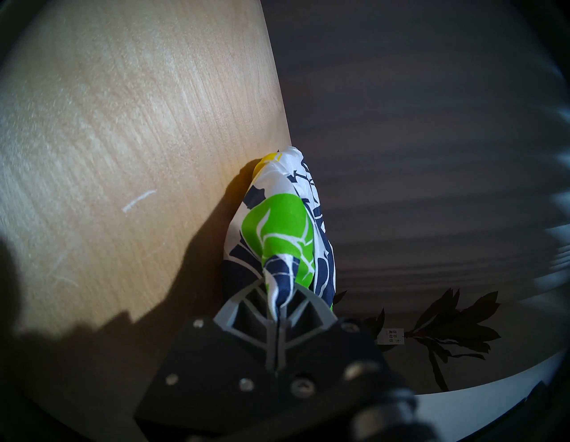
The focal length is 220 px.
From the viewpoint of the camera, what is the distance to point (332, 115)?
77.2 centimetres

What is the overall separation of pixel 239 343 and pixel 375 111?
862mm

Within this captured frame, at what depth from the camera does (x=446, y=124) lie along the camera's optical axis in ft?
2.27

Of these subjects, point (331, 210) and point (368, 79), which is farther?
point (331, 210)

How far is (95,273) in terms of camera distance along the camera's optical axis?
6.9 cm

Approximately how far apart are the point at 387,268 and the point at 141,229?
1177mm

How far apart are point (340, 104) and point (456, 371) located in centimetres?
126.9

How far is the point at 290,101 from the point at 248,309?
838 millimetres

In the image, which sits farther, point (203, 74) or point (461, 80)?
point (461, 80)

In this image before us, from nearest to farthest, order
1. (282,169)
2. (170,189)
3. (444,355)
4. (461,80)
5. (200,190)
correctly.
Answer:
(170,189) → (200,190) → (282,169) → (461,80) → (444,355)

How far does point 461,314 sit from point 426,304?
0.28m

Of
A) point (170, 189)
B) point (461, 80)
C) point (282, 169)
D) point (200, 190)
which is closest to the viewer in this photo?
point (170, 189)

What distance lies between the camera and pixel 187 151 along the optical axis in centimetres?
12.2

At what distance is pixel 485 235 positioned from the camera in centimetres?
86.2

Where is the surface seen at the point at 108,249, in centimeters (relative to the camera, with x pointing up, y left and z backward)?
(-1.1, 6.5, -7.5)

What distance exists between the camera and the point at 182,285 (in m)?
0.11

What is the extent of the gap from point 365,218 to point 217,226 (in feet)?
2.97

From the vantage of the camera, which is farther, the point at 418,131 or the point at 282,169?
the point at 418,131

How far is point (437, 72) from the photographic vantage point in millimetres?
619

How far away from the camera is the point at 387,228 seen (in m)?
0.95

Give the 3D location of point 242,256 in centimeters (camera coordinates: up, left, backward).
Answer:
(-2.3, 2.3, -13.2)

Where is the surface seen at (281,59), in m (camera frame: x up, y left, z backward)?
(0.567, -0.005, -0.713)

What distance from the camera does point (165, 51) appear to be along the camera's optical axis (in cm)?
10.4
